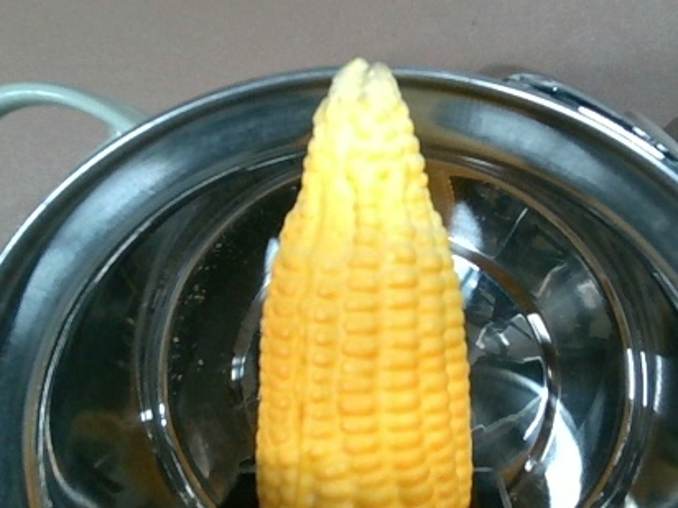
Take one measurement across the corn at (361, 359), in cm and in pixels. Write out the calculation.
Actual span ~ 4.4 cm
Endpoints: (260, 359), (466, 359)
Apparent span = 466 - 260 = 206 px
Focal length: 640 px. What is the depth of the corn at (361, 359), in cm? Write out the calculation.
Distance from the camera = focal length * actual span / apparent span = 640 * 4.4 / 206 = 13.7 cm
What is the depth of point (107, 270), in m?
0.170
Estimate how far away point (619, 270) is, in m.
0.189
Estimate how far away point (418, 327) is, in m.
0.131
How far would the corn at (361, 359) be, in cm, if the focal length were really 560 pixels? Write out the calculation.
Distance from the camera = focal length * actual span / apparent span = 560 * 4.4 / 206 = 12.0 cm
